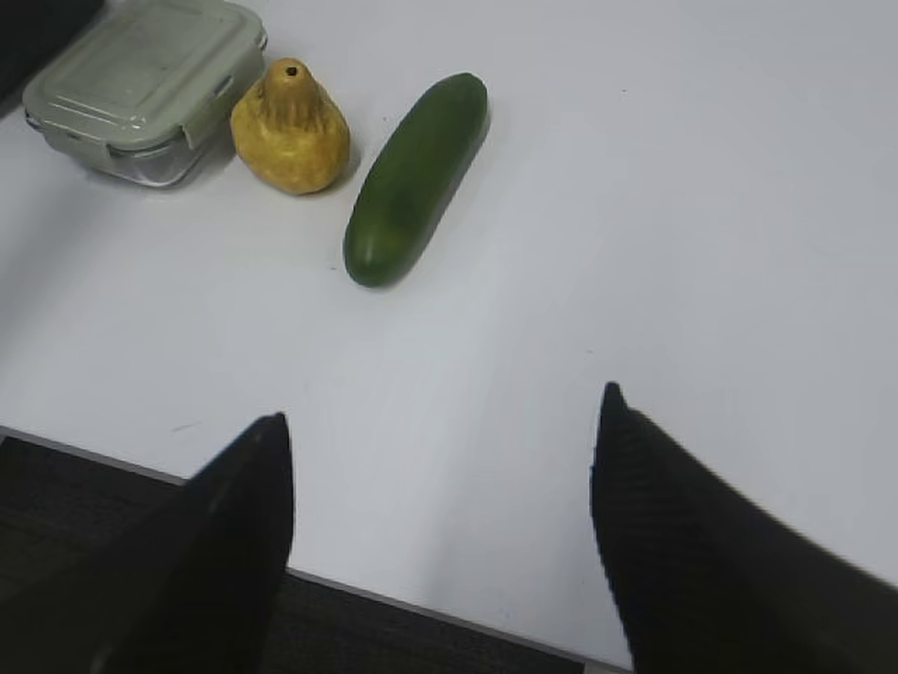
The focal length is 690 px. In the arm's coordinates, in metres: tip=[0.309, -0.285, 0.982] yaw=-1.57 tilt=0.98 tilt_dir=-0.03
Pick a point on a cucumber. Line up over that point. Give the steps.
Cucumber: pixel (416, 177)
Going straight down, the gripper lands at: (416, 629)
Error right in the image ≈ -0.004 m
Error up in the image ≈ 0.241 m
Image right, in the arm's axes = (cos(yaw), sin(yaw)) = (cos(-1.57), sin(-1.57)) = (0.001, -1.000)
Image up, in the arm's axes = (-sin(yaw), cos(yaw)) = (1.000, 0.001)
Move = error right × image right + error up × image up = -0.004 × (0.001, -1.000) + 0.241 × (1.000, 0.001) = (0.241, 0.004) m
Target = tip + move = (0.309, -0.285) + (0.241, 0.004) = (0.550, -0.281) m
Distance to move = √(0.241² + 0.004²) = 0.241 m
Lined up before the move (within 0.02 m)? 0.241 ≥ 0.02, so no
